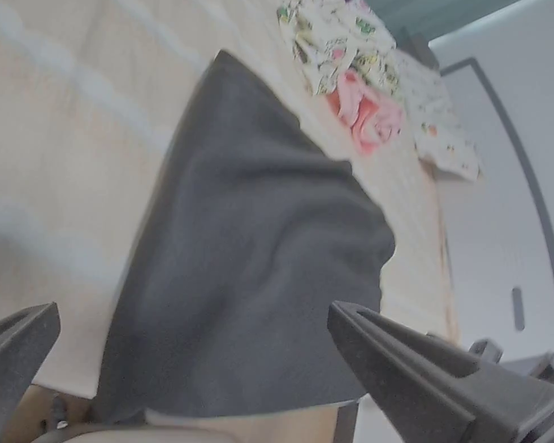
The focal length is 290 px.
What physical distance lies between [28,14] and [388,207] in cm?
57.0

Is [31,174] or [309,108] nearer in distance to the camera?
[31,174]

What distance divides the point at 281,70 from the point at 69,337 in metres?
0.31

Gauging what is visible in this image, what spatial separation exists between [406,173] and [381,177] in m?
0.31

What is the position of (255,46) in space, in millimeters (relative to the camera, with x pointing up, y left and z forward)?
(173, 14, 263)

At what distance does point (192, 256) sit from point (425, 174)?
130.2 cm

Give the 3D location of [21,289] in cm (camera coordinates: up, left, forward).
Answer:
(-3.2, 9.6, 8.6)

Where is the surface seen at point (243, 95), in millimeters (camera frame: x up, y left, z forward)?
(83, 20, 183)

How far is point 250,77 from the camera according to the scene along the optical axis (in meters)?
0.20

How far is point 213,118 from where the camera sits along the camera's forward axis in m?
0.16

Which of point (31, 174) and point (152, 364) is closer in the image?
point (31, 174)

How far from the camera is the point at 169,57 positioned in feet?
0.54

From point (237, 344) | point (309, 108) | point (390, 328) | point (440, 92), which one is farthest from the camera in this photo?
point (440, 92)

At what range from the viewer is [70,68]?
0.10 metres

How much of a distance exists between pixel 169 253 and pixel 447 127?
4.416 ft

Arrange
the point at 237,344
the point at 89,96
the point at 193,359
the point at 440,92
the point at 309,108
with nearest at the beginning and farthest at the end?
the point at 89,96 → the point at 193,359 → the point at 237,344 → the point at 309,108 → the point at 440,92

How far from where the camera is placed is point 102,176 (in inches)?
4.65

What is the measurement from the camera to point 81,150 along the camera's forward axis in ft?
0.36

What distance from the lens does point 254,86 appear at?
198 mm

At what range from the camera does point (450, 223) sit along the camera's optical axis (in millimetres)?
1223

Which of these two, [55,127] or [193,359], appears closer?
[55,127]

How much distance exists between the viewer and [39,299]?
0.09m

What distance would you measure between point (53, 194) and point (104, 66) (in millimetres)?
77
